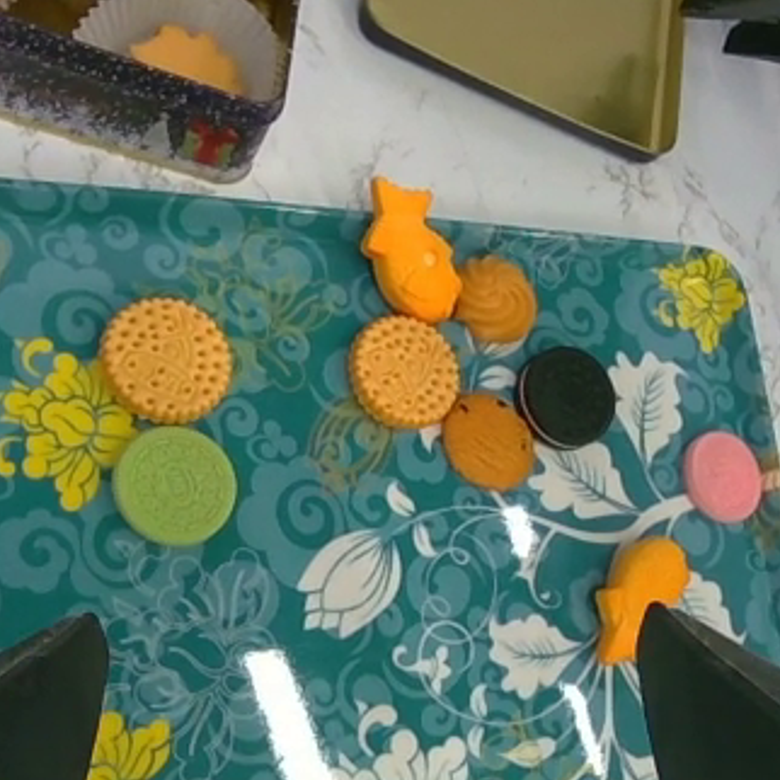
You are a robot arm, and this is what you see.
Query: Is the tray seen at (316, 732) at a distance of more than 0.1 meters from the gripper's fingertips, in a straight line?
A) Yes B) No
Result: A
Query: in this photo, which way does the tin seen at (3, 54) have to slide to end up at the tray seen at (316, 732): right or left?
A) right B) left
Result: A
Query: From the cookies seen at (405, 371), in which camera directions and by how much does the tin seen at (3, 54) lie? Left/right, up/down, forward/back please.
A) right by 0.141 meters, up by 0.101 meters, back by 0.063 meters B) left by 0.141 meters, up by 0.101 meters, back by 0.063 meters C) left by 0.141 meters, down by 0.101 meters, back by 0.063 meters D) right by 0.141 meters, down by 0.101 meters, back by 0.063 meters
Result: B
